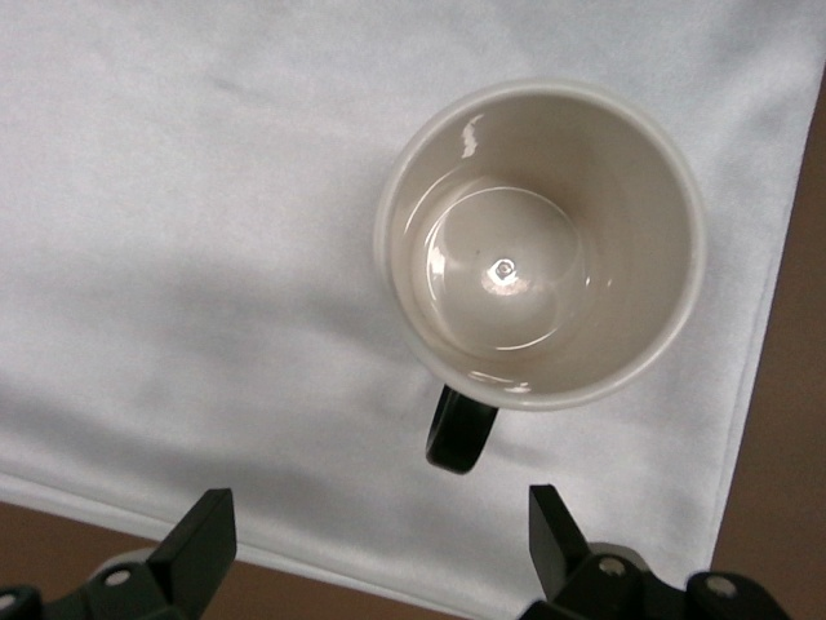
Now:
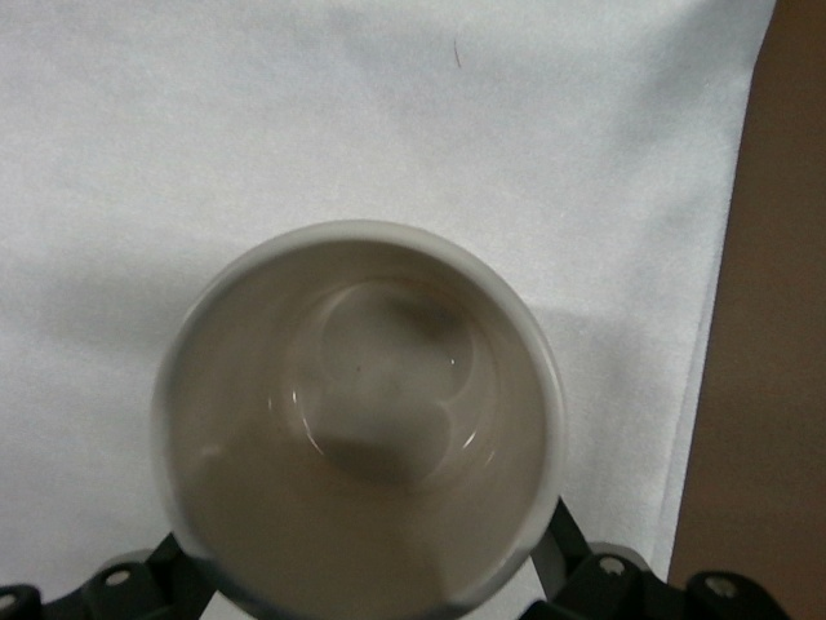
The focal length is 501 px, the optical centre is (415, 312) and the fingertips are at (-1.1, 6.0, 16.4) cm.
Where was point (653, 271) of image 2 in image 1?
[742, 167]
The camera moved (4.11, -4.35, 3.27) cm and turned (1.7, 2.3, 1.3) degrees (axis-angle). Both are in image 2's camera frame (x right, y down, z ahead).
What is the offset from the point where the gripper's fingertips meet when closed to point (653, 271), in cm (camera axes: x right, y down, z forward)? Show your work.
In image 1: (742, 167)
Lens distortion: small
With the camera's turn undone = (742, 167) rotated by (-1.7, -2.3, -1.3) degrees = (708, 179)
Parallax in y = 179 − 271 = -92 px
Pixels from centre = 179 − 312 = -133 px
Depth = (focal length × move down − pixels from centre × move ahead) ÷ parallax = (501 × (-4.35) − (-133) × 3.27) ÷ (-92) = (-2179.35 − (-434.91)) ÷ (-92) = -1744.44 ÷ (-92) = 19.0 cm
Right of the camera = (x − centre x) × depth ÷ focal length = (653 − 415) × 19.0 ÷ 501 = 9.0 cm
Down from the camera = (y − centre y) × depth ÷ focal length = (271 − 312) × 19.0 ÷ 501 = -1.6 cm
Offset = (right, down, depth) − fingertips = (9.0, -1.6, 19.0) − (-1.1, 6.0, 16.4) = (10.1, -7.6, 2.6) cm
Is that point where the fingertips would close? no
